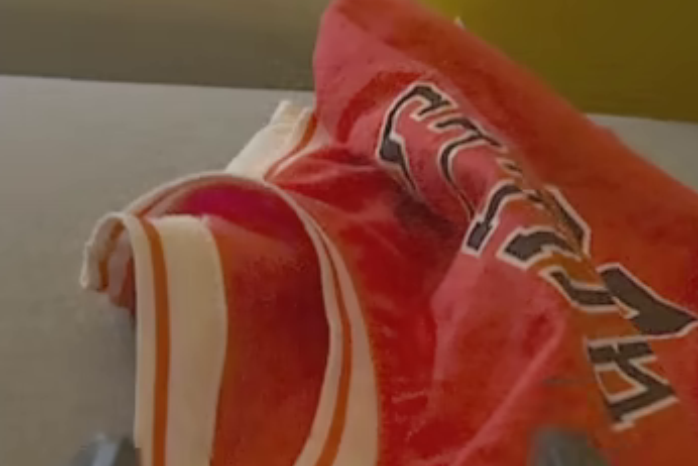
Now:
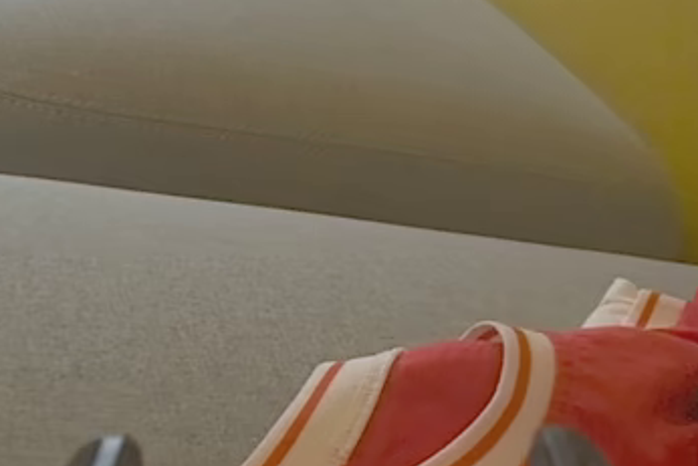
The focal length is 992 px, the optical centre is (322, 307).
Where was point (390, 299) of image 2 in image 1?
[37, 138]
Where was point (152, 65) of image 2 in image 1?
out of view
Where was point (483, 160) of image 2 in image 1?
[181, 17]
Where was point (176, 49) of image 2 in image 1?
out of view
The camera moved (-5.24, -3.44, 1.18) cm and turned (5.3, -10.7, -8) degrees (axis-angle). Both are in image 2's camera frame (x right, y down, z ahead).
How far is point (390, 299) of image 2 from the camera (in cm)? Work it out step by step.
Match in image 1: (37, 138)
Lens distortion: small
Without the rotation = (37, 138) rotated by (-5.3, 10.7, 8) degrees = (250, 212)
Disparity in x = 250 - 390 = -140 px
Pixels from centre = 250 - 322 = -72 px
Depth = (focal length × move right - pixels from centre × move ahead) / disparity = (992 × (-5.24) - (-72) × 1.18) / (-140) = (-5198.08 - (-84.96)) / (-140) = -5113.12 / (-140) = 36.5 cm
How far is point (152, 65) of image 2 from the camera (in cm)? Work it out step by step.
Match in image 1: out of view, so can't triangulate
Depth ≈ 58.3 cm
